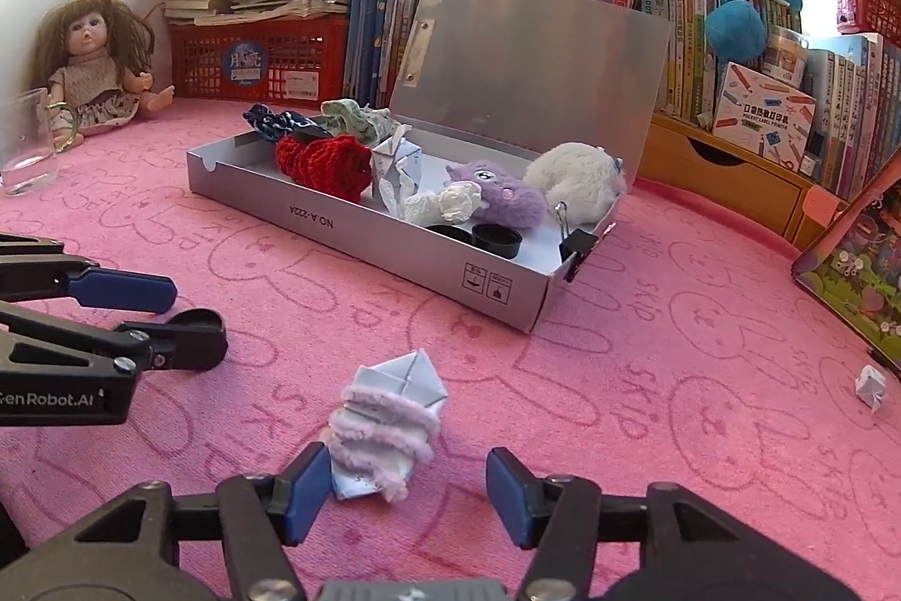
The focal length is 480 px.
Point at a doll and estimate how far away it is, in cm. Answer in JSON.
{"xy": [93, 47], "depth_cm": 46.0}
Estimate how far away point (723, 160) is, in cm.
43.0
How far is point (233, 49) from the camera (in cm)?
61.9
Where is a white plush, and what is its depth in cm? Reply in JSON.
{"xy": [576, 174], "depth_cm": 33.8}
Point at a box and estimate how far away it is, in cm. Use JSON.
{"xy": [764, 116], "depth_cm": 38.1}
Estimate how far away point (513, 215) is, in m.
0.316
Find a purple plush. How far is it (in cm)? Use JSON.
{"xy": [512, 203], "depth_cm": 31.3}
